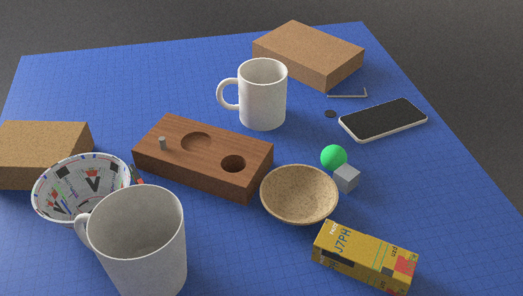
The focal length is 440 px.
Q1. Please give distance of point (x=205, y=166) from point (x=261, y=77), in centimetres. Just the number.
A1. 21.5

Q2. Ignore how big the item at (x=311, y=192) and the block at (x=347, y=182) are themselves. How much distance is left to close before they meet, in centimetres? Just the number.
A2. 1.2

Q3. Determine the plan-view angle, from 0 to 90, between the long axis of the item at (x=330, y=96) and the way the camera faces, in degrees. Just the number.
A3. 89

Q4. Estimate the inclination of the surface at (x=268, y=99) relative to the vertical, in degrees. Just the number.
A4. 0

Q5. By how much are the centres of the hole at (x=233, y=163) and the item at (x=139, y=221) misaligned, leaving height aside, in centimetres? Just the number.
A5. 18.0

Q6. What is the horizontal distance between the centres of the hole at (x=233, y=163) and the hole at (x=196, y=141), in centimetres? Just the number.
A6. 7.4

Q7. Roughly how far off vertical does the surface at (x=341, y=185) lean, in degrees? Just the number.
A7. 0

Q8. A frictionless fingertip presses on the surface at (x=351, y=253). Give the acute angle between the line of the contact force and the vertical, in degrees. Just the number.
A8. 0

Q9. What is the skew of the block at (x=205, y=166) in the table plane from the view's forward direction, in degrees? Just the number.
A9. 67

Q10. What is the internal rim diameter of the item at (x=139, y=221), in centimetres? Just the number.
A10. 9.7

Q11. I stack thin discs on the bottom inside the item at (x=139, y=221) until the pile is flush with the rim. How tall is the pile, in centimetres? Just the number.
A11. 10.7

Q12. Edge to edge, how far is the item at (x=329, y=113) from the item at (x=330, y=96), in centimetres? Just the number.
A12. 3.6

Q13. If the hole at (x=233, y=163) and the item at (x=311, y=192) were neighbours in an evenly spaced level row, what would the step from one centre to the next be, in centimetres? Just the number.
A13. 10.1

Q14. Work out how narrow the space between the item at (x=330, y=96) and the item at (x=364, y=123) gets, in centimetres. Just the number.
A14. 3.0

